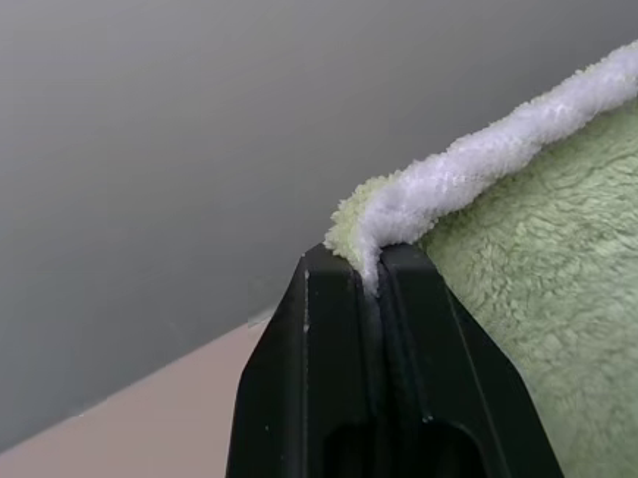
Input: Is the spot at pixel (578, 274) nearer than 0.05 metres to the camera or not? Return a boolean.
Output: False
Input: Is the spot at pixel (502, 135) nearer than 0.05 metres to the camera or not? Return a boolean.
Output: False
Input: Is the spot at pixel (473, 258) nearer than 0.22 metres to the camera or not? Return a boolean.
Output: True
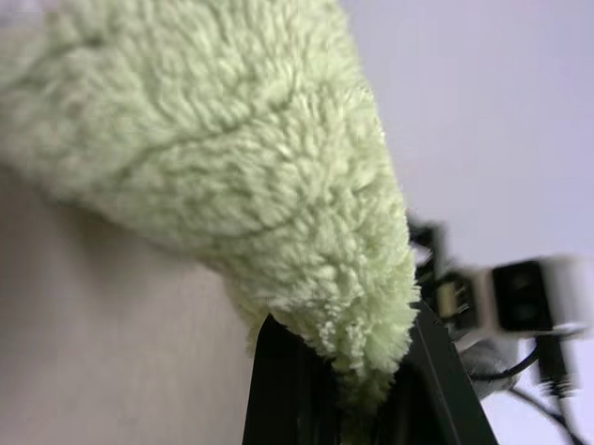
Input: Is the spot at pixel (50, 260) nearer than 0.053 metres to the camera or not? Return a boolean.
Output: False
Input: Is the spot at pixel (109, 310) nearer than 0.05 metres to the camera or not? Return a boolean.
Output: False
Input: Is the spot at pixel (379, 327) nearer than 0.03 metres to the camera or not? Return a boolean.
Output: False
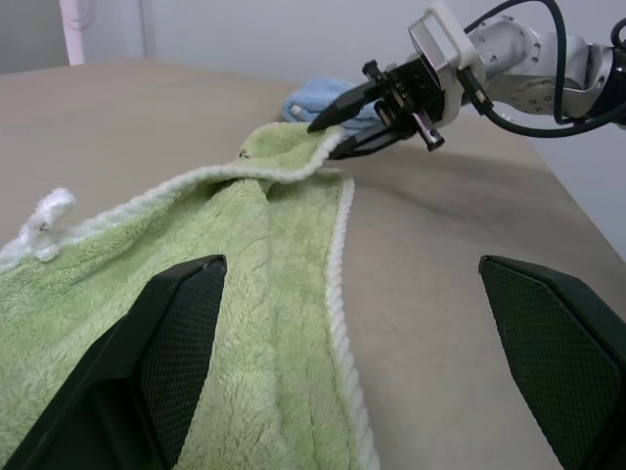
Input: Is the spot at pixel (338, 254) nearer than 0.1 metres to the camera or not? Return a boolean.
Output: False
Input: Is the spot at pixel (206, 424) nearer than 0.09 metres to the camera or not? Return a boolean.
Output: False
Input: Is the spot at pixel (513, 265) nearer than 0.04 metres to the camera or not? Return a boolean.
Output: False
